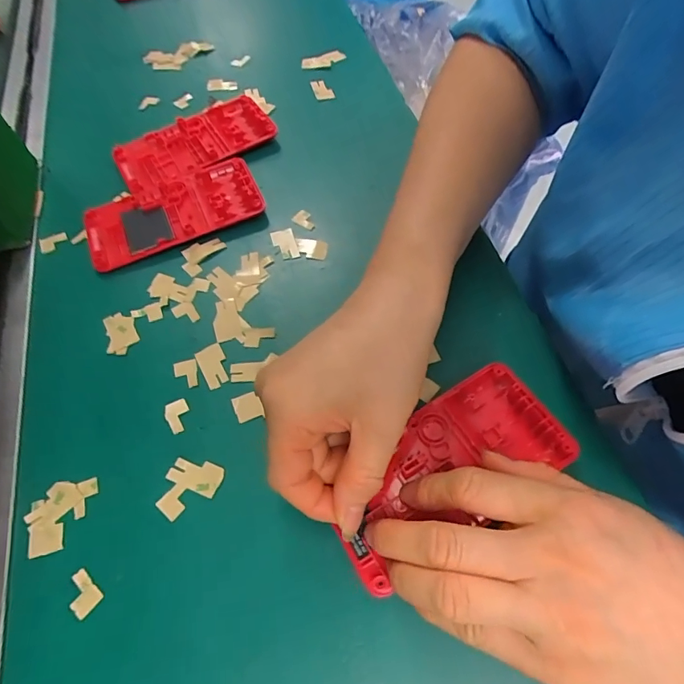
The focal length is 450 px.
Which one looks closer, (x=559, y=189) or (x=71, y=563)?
(x=71, y=563)

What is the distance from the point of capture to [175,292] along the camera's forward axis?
0.974 feet

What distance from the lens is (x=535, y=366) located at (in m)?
0.269

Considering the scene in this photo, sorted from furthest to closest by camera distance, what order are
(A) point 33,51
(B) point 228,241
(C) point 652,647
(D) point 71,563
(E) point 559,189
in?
(A) point 33,51, (B) point 228,241, (E) point 559,189, (D) point 71,563, (C) point 652,647

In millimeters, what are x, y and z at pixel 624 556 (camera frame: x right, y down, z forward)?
(100, 76, 160)

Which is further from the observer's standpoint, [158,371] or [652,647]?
[158,371]

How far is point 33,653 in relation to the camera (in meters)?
0.199

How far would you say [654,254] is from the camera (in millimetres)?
194

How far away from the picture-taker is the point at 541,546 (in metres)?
0.166

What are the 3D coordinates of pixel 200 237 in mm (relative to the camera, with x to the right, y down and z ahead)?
(-98, -72, 314)

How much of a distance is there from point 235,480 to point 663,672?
187 millimetres

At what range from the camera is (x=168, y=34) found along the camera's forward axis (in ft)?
1.946

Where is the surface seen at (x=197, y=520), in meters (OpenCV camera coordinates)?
(-0.072, 0.089, 0.227)

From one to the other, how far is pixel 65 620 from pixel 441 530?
0.570 feet

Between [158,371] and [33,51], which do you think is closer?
[158,371]

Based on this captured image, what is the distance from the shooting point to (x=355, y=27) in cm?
70.9

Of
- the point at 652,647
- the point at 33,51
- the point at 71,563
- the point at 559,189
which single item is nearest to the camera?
the point at 652,647

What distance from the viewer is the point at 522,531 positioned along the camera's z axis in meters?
0.172

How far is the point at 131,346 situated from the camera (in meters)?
0.277

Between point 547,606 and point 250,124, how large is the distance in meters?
0.377

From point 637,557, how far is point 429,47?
73.8 cm

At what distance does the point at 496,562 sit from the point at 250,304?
197 mm

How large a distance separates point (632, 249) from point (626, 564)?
0.433 feet
